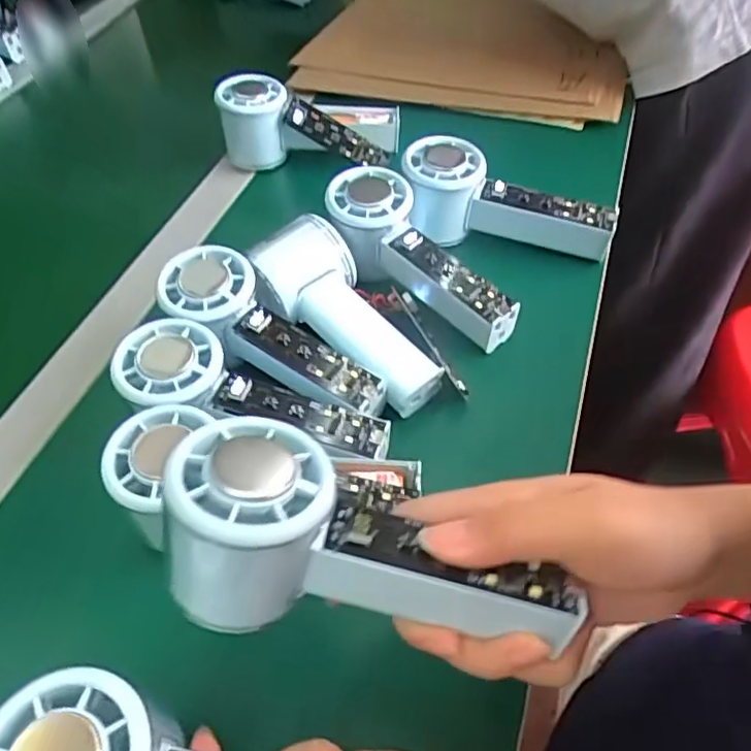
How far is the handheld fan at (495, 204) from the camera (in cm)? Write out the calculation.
Edge pixels: (401, 163), (603, 259)
Physical span ~ 16.1 cm
Span in the image = sqrt((603 - 401)**2 + (259 - 163)**2) = 224 px
Focal length ~ 630 px
Depth = focal length * physical span / span in the image = 630 * 16.1 / 224 = 45.3 cm
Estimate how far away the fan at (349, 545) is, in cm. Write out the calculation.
Edge pixels: (167, 567), (586, 594)
Physical span ~ 15.3 cm
Span in the image = sqrt((586 - 167)**2 + (594 - 567)**2) = 420 px
Depth = focal length * physical span / span in the image = 630 * 15.3 / 420 = 22.9 cm
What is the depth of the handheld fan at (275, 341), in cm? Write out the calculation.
Edge pixels: (171, 259), (377, 415)
Physical span ~ 15.5 cm
Span in the image = sqrt((377 - 171)**2 + (415 - 259)**2) = 258 px
Depth = focal length * physical span / span in the image = 630 * 15.5 / 258 = 37.8 cm
